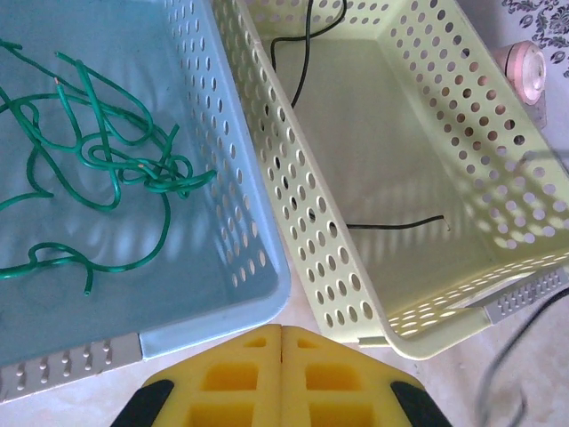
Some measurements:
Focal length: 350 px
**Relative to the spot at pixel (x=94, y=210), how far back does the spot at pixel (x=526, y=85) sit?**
by 8.4 cm

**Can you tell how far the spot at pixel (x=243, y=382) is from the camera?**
Somewhere near 7.3 cm.

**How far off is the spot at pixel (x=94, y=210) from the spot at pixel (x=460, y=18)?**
Around 32.9 cm, point to point.

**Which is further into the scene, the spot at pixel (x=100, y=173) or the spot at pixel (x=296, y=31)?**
The spot at pixel (x=296, y=31) is farther.

